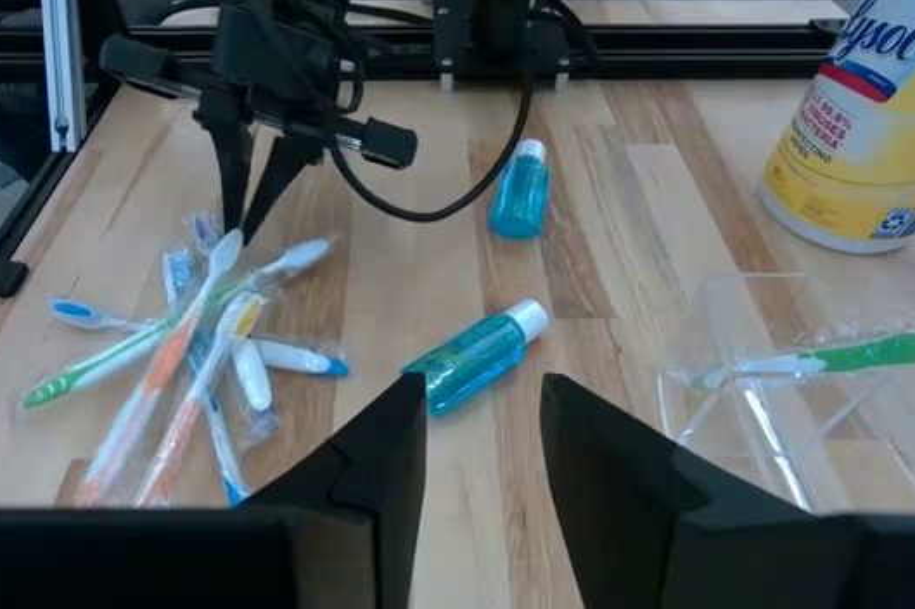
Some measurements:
> Which way do you tap the green-bristled toothbrush located at (908, 348), right or left in this view, to open the gap between it and the white cap located at (528, 314)?
right
> If the white cap located at (528, 314) and the green-bristled toothbrush located at (908, 348) swapped places, would the white cap located at (528, 314) end up farther left in the picture?
no
